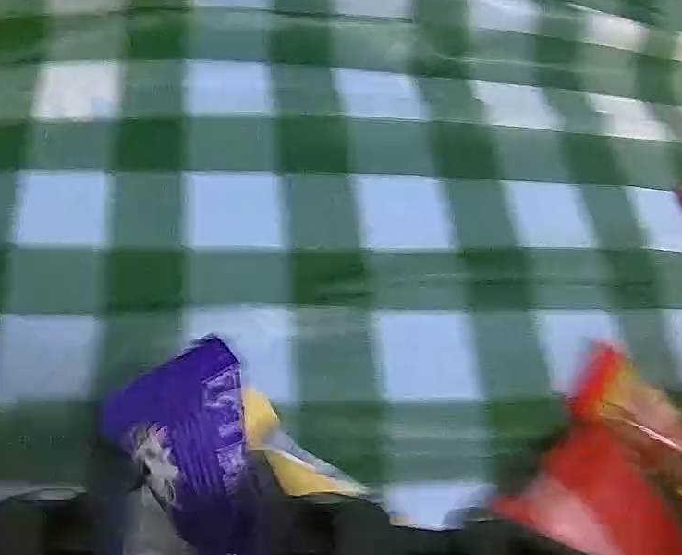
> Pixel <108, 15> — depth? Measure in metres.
Approximately 0.244 metres.
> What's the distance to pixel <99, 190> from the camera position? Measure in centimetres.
22.1 centimetres.
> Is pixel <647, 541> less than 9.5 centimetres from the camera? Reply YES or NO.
NO
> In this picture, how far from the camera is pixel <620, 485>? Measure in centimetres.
I'd estimate 19.6 centimetres.
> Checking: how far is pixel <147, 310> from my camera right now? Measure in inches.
The camera is 8.0 inches from pixel <147, 310>.
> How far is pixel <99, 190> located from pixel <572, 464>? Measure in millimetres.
About 176 millimetres, straight-line.
